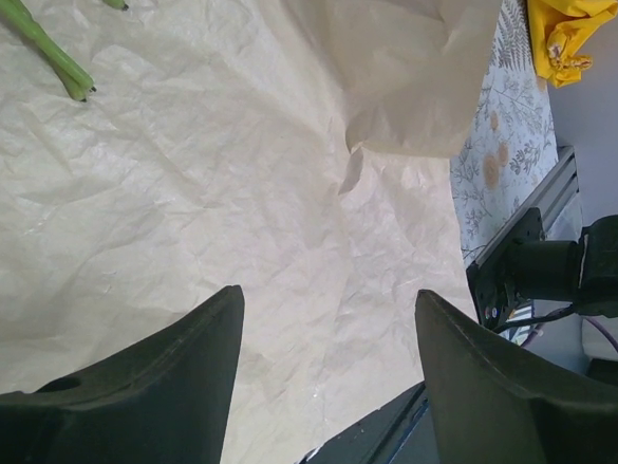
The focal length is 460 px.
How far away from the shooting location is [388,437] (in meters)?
0.322

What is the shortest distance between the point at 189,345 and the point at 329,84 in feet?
0.696

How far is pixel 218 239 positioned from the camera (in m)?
0.228

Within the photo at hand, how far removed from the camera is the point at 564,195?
639 mm

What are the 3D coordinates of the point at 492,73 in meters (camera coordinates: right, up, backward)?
(0.194, 0.167, -0.468)

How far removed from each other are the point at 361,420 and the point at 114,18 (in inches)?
10.59

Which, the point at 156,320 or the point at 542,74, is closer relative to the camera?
the point at 156,320

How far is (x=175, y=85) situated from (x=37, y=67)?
0.183ft

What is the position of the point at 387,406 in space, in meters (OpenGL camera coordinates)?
(0.057, -0.127, -0.324)

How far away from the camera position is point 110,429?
0.062 meters

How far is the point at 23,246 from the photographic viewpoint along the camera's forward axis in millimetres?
167

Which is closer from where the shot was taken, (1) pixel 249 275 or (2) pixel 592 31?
(1) pixel 249 275

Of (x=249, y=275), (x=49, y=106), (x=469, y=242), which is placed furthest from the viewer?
(x=469, y=242)

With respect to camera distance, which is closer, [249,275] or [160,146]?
[160,146]

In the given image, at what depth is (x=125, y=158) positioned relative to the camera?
0.647 feet

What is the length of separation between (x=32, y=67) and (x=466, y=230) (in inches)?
14.02

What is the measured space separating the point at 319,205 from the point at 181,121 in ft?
0.320

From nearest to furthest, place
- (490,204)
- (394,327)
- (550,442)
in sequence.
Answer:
(550,442) → (394,327) → (490,204)

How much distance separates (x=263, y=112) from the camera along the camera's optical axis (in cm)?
24.8

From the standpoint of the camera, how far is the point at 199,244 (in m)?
0.220

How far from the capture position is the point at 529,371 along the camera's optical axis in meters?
0.078

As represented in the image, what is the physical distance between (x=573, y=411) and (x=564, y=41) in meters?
0.620

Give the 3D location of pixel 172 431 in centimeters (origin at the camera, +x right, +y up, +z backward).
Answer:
(-2.5, -3.8, -8.6)
